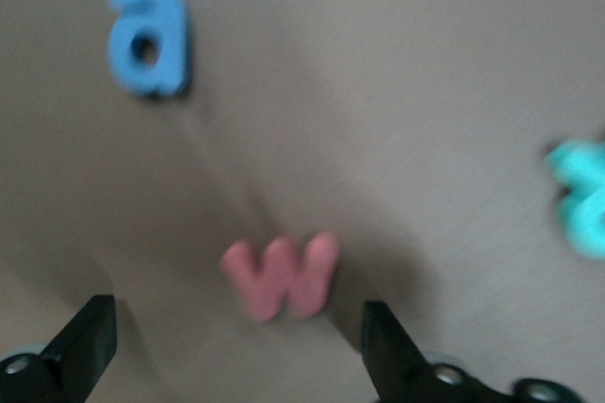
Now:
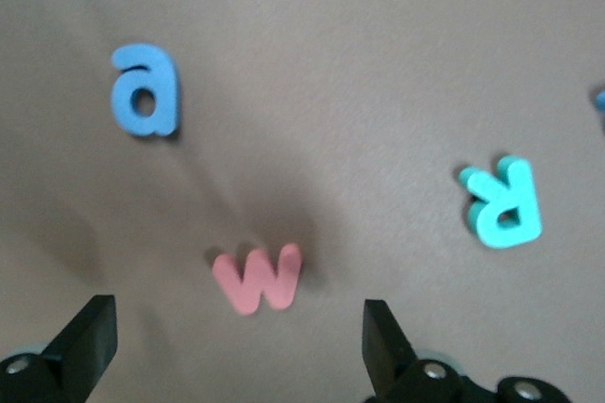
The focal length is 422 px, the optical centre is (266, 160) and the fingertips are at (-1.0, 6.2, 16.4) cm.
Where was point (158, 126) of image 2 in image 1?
[163, 79]
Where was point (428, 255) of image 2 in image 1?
[503, 260]
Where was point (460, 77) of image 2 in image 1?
[554, 26]
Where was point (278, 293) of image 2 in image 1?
[305, 294]
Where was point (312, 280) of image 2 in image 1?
[350, 281]
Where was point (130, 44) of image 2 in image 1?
out of view
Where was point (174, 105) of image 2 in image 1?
[182, 51]
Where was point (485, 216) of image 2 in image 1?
[580, 214]
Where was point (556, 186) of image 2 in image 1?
out of view
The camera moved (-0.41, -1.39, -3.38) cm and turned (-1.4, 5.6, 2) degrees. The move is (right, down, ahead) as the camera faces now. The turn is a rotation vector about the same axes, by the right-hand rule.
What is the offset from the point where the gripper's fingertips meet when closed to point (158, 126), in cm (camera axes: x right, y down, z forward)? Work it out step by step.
Match in image 1: (163, 79)
Lens distortion: small
With the camera's turn undone = (163, 79) rotated by (1.4, -5.6, -2) degrees = (114, 70)
Shift in y = 70 − 126 = -56 px
Pixels from centre = 70 − 160 = -90 px
Depth = (focal length × move down − pixels from centre × move ahead) ÷ shift = (422 × (-1.39) − (-90) × (-3.38)) ÷ (-56) = (-586.58 − 304.2) ÷ (-56) = -890.78 ÷ (-56) = 15.9 cm
Right of the camera = (x − centre x) × depth ÷ focal length = (158 − 266) × 15.9 ÷ 422 = -4.1 cm
Down from the camera = (y − centre y) × depth ÷ focal length = (126 − 160) × 15.9 ÷ 422 = -1.3 cm
Offset = (right, down, depth) − fingertips = (-4.1, -1.3, 15.9) − (-1.0, 6.2, 16.4) = (-3.1, -7.5, -0.5) cm
Between the fingers? no
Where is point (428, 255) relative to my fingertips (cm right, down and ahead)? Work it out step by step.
Match in image 1: (503, 260)
Lens distortion: small
With the camera's turn undone = (503, 260) rotated by (1.4, -5.6, -2) degrees = (453, 237)
Shift in x = 453 − 428 = 25 px
Pixels from centre = 453 − 266 = 187 px
Depth = (focal length × move right − pixels from centre × move ahead) ÷ shift = (422 × (-0.41) − 187 × (-3.38)) ÷ 25 = (-173.02 − (-632.06)) ÷ 25 = 459.04 ÷ 25 = 18.4 cm
Right of the camera = (x − centre x) × depth ÷ focal length = (428 − 266) × 18.4 ÷ 422 = 7.1 cm
Down from the camera = (y − centre y) × depth ÷ focal length = (255 − 160) × 18.4 ÷ 422 = 4.1 cm
Offset = (right, down, depth) − fingertips = (7.1, 4.1, 18.4) − (-1.0, 6.2, 16.4) = (8.1, -2.1, 2.0) cm
Between the fingers? no
